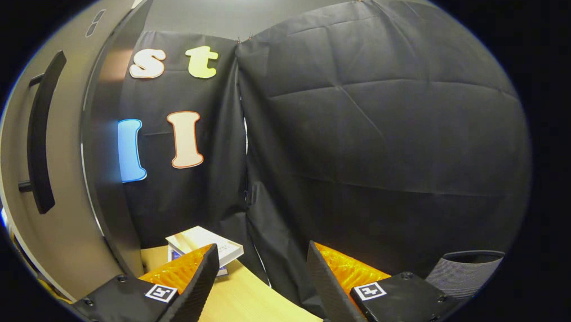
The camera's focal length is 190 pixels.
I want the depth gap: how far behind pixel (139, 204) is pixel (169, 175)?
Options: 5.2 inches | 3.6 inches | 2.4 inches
5.2 inches
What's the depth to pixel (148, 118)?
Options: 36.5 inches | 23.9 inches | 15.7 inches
23.9 inches
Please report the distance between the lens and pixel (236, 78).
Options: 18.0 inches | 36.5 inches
36.5 inches
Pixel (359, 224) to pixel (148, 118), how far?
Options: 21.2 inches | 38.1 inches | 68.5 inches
38.1 inches
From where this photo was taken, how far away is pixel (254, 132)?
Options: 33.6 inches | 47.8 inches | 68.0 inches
33.6 inches
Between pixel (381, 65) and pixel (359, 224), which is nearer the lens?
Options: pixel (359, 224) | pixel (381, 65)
pixel (381, 65)
